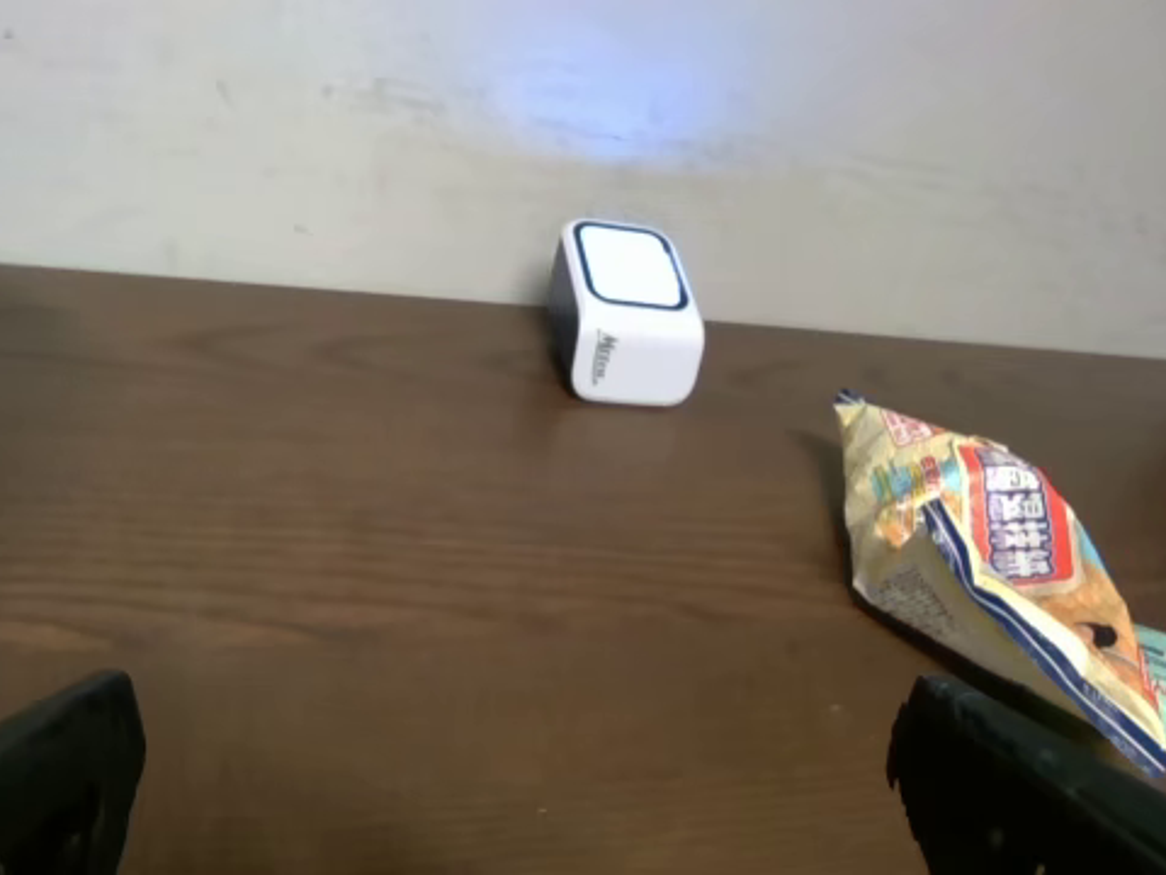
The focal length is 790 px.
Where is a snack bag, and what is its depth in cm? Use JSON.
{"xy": [980, 567], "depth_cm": 34.7}
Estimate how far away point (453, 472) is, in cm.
43.3
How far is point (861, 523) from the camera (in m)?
0.41
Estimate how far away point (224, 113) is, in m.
0.52
